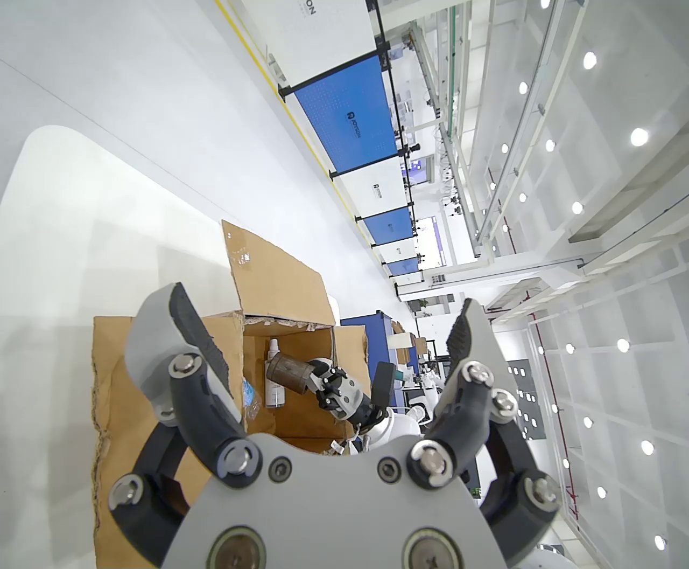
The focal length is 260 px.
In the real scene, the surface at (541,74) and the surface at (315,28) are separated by 3.26m, point to point.
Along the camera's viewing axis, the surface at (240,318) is 0.27m out.
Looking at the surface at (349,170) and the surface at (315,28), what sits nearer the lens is the surface at (315,28).
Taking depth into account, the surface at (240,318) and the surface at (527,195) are 8.45m apart.
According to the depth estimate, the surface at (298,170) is 2.74m from the camera.
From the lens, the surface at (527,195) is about 6.50m away.
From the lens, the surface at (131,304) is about 0.32m away.
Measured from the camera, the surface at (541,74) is 3.20m away.
